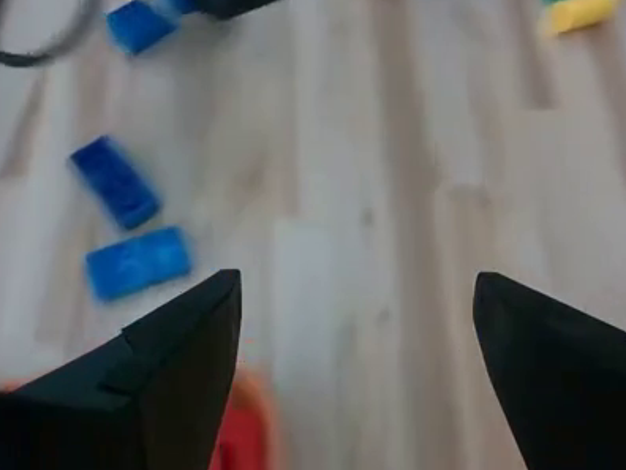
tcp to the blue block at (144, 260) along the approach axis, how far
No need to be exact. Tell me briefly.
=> Something like 208 millimetres.
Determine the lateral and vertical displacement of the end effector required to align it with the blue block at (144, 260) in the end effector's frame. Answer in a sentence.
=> To line the gripper up with the blue block at (144, 260) in its own frame, it should move 122 millimetres to the left and 96 millimetres down.
